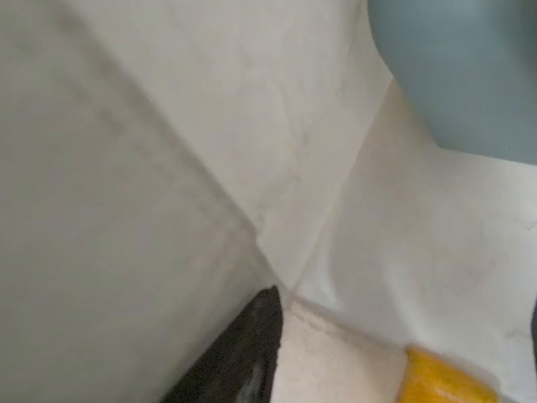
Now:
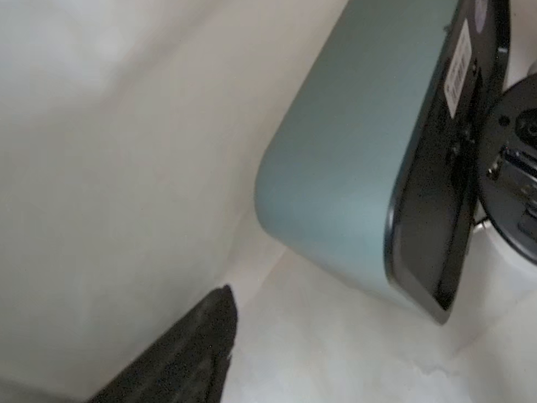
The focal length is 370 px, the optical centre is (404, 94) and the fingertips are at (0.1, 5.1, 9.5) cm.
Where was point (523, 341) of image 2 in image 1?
out of view
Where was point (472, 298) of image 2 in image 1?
out of view
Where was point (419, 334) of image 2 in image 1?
[514, 193]
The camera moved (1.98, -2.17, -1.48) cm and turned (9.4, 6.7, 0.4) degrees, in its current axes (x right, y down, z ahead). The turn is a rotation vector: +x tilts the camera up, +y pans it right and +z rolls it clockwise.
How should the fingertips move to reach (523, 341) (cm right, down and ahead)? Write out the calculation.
Match in image 1: out of view, so can't triangulate
Depth ≈ 16.4 cm
Right of the camera ≈ 5.3 cm
Down from the camera ≈ 10.2 cm
From the fingertips = (right, down, depth) - fingertips = (5.3, 10.2, 16.4) - (0.1, 5.1, 9.5) = (5.2, 5.1, 6.9) cm
Would the fingertips close on that exact spot? no
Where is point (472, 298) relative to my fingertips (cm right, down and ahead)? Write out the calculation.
Match in image 1: out of view, so can't triangulate
Depth ≈ 17.4 cm
Right of the camera ≈ 3.2 cm
Down from the camera ≈ 9.0 cm
From the fingertips = (right, down, depth) - fingertips = (3.2, 9.0, 17.4) - (0.1, 5.1, 9.5) = (3.1, 3.9, 7.9) cm
Would the fingertips close on that exact spot? no
